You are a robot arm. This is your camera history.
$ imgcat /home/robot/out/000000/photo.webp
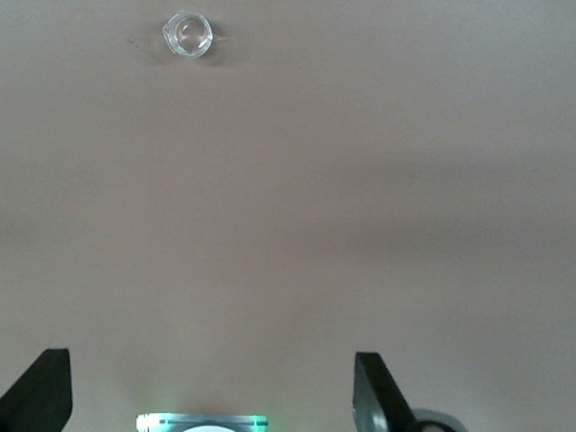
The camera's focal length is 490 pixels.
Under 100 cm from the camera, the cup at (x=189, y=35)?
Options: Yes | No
Yes
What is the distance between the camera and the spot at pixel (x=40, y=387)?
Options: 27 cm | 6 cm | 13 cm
13 cm
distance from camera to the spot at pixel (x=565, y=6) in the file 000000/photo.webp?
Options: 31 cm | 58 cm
58 cm
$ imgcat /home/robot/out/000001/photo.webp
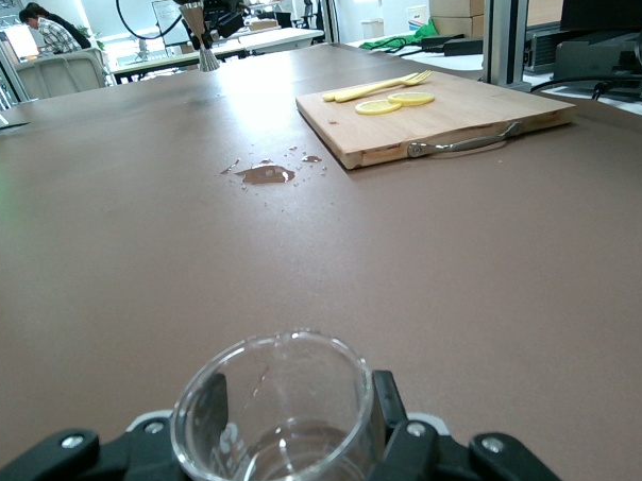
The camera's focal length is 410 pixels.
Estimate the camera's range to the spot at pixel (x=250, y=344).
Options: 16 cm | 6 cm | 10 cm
16 cm
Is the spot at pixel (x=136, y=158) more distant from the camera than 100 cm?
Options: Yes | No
No
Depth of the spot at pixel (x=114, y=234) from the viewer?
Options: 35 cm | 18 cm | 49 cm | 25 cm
35 cm
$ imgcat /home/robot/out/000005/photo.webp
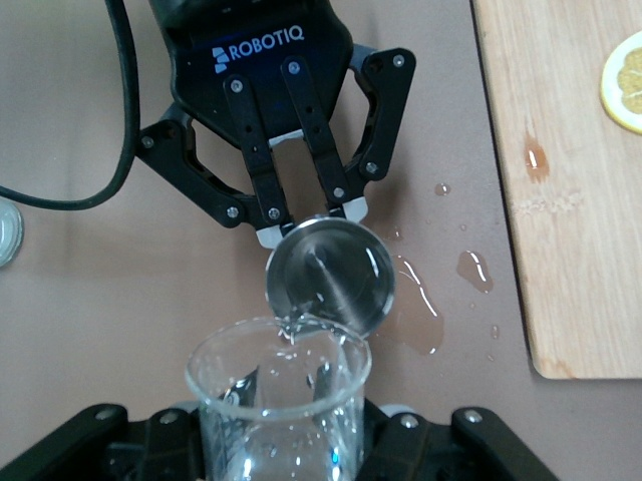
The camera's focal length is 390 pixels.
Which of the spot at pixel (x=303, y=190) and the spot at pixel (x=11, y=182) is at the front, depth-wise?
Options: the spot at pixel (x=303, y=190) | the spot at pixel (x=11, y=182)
the spot at pixel (x=303, y=190)
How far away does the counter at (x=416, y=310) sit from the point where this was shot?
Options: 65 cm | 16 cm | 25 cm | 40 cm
25 cm
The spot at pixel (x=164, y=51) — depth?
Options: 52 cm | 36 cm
36 cm
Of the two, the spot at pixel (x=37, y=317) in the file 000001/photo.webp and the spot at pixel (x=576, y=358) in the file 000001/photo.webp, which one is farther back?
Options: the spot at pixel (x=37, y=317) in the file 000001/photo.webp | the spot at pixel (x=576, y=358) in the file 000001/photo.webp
the spot at pixel (x=37, y=317) in the file 000001/photo.webp
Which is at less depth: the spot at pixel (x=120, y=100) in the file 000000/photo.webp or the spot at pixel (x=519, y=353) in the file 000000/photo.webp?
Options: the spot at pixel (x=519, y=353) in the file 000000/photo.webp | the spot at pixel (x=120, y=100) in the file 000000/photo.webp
the spot at pixel (x=120, y=100) in the file 000000/photo.webp
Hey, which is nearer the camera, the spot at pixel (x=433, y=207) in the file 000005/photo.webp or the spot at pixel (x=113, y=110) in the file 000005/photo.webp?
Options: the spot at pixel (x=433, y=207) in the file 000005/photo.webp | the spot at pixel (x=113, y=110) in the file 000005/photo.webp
the spot at pixel (x=433, y=207) in the file 000005/photo.webp
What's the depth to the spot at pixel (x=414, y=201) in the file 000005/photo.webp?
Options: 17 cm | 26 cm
26 cm
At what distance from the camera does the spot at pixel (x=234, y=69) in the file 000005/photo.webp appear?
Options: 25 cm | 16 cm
16 cm
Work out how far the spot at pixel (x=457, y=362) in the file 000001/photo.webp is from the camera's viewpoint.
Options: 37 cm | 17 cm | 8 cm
17 cm
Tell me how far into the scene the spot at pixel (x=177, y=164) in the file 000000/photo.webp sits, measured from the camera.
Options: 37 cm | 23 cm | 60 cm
60 cm
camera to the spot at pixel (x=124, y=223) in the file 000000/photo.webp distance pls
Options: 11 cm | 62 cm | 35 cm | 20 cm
62 cm
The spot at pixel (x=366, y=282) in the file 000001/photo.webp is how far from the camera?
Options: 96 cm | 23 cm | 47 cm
23 cm
